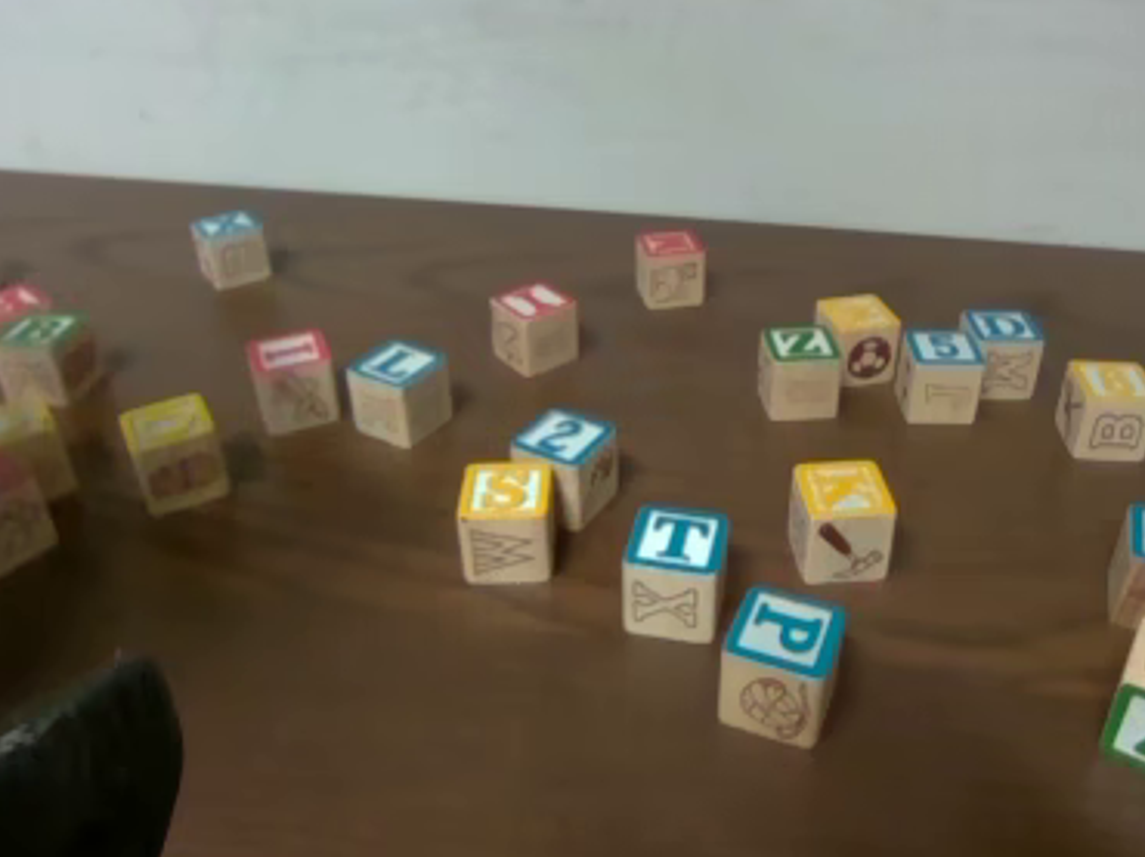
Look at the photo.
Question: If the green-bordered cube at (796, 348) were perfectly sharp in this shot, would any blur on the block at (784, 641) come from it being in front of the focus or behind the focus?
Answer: in front of the focus

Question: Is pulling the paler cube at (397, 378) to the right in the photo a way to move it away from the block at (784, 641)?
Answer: no

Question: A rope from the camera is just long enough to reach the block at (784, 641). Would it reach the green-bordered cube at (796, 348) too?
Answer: no

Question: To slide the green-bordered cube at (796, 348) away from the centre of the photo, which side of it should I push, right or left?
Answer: left

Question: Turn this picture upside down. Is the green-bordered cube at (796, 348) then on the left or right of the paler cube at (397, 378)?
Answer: left

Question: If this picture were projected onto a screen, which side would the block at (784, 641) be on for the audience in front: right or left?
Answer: right

